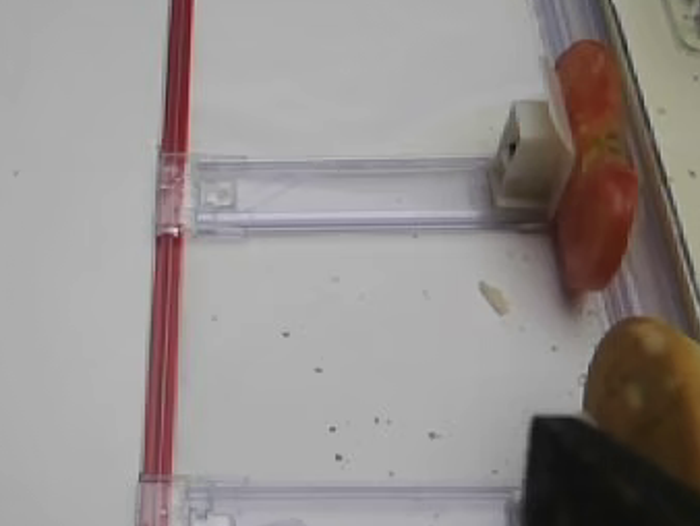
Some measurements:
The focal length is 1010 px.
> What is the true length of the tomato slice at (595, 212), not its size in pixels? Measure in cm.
4.7cm
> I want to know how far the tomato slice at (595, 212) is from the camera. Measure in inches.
13.5in
